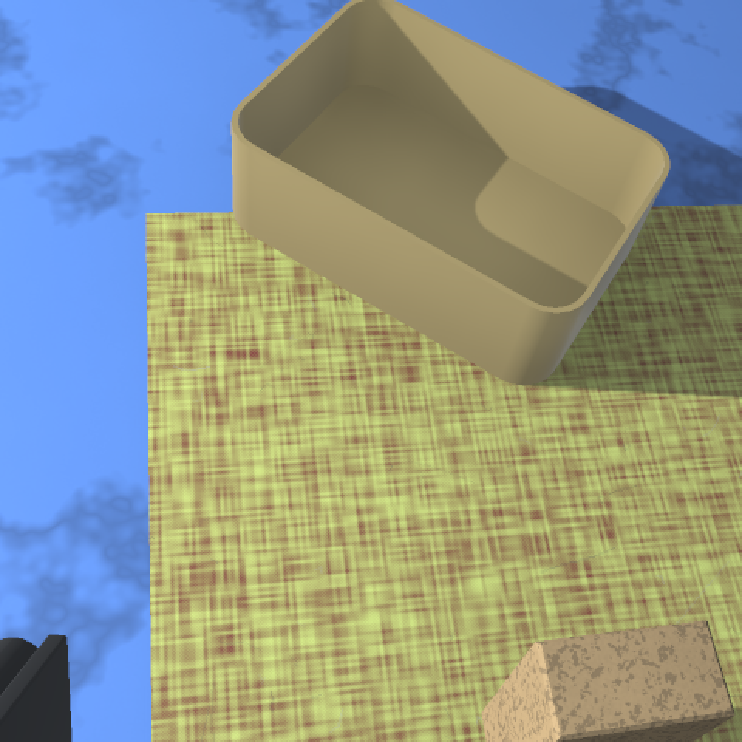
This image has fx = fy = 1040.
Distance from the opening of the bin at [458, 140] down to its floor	35 millimeters
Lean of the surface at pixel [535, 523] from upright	90 degrees
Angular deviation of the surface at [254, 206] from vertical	0 degrees
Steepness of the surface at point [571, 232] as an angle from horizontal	0 degrees
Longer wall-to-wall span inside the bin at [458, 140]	109 millimeters
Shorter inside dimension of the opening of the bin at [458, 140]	75 millimeters
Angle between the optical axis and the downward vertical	32 degrees
